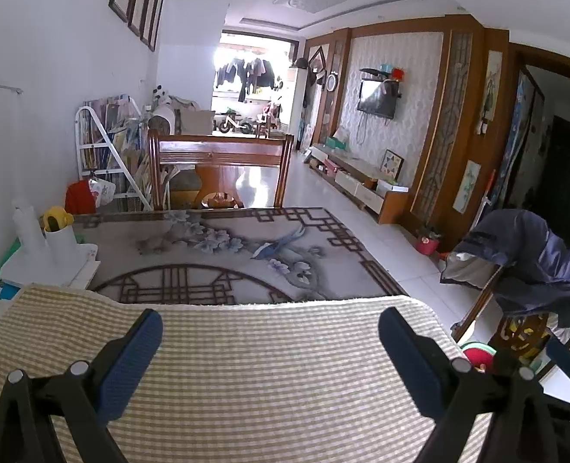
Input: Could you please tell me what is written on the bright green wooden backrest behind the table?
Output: The wooden backrest behind the table is brown, not bright green, and no writing is visible on it.
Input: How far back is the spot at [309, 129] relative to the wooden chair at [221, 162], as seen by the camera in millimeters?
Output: 3949 mm
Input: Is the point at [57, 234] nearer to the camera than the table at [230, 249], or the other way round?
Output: The point at [57, 234]
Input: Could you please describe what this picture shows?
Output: It shows a home interior seen across a table partly covered by a pale woven cloth, with dark gripper parts in the foreground, a wooden chair-like back behind the table, and a bright room with hanging clothes further back.
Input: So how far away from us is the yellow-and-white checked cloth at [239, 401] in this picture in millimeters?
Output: 280 mm
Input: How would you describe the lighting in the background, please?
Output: Bright daylight from the far opening.
